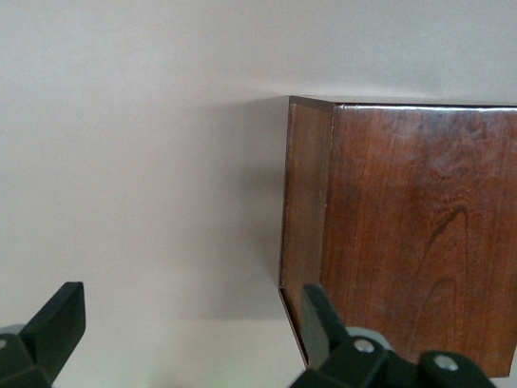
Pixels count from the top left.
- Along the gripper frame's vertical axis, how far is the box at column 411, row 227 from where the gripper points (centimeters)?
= down by 3.4
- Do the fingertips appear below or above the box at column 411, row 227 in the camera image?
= below
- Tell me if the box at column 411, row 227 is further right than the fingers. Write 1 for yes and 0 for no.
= 1
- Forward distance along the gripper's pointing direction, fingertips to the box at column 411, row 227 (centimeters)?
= 25.5
